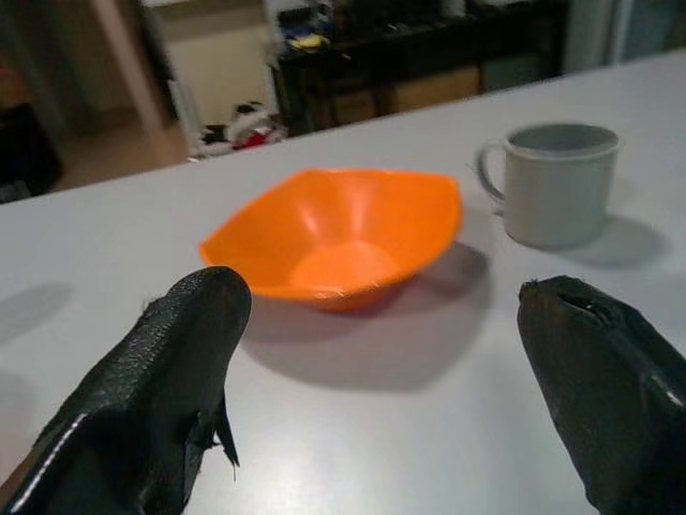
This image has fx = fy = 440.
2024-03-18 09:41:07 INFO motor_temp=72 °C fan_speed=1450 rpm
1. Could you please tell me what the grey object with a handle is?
A mug.
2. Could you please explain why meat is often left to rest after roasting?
Resting lets the juices settle back through the meat, so less is lost when it is carved.
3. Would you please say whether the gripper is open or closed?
The gripper is open, with a wide gap between its two fingers.
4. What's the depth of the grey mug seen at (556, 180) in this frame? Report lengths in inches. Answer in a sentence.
The depth at the grey mug seen at (556, 180) is 12.5 in.
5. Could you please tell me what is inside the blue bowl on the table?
The bowl on the table is orange rather than blue, and it looks empty.
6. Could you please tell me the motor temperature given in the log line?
72 °C
